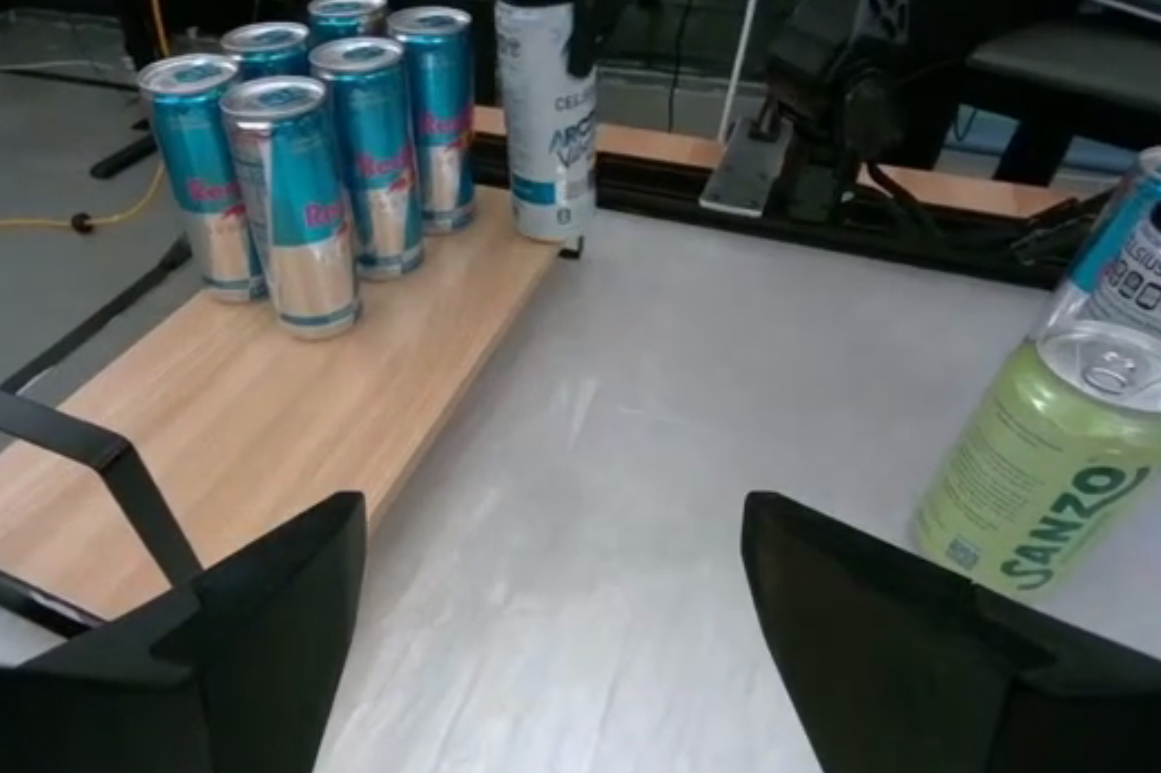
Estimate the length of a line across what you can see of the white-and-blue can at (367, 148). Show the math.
Real span ≈ 13.5 cm
Opposite edges: (354, 38), (384, 276)
Apparent span = √((384 - 354)² + (276 - 38)²) = 240 px
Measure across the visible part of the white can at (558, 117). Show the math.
Real span ≈ 5.4 cm
Opposite edges: (505, 122), (594, 115)
Apparent span = √((594 - 505)² + (122 - 115)²) = 89 px
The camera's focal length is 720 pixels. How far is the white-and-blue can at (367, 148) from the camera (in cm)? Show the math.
Distance = focal length · real span / apparent span = 720 · 13.5 / 240 = 40.5 cm
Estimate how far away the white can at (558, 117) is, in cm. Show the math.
Distance = focal length · real span / apparent span = 720 · 5.4 / 89 = 43.7 cm
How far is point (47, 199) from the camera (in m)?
2.511
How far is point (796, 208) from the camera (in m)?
0.564
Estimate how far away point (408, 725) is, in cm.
30.0
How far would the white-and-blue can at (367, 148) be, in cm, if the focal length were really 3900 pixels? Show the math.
Distance = focal length · real span / apparent span = 3900 · 13.5 / 240 = 219.4 cm
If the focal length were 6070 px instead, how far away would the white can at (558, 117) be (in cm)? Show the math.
Distance = focal length · real span / apparent span = 6070 · 5.4 / 89 = 368.3 cm
